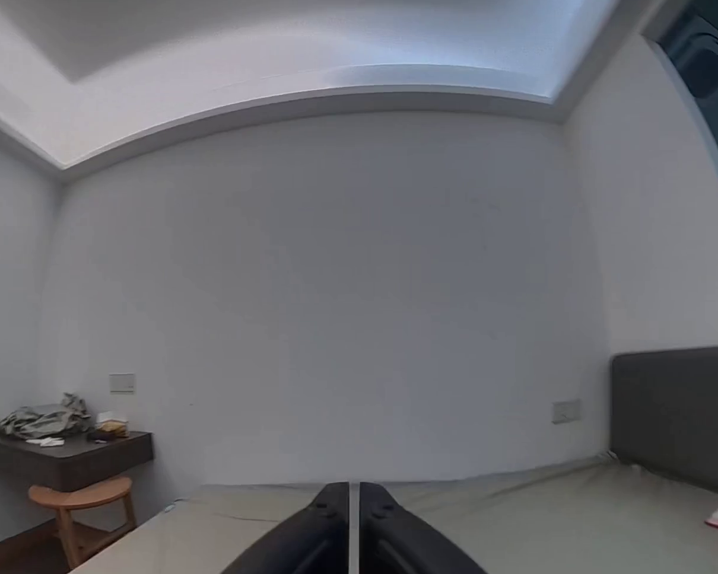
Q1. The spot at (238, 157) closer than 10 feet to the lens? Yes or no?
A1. Yes

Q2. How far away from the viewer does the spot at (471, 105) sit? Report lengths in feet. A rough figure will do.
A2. Approximately 5 feet

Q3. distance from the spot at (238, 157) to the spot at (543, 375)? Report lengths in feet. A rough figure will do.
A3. Approximately 6 feet

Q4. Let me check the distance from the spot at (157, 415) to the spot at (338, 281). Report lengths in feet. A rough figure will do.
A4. Approximately 4 feet

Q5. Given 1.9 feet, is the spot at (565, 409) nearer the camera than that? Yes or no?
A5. No

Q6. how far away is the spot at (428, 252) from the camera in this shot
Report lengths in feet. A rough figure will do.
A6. Approximately 5 feet

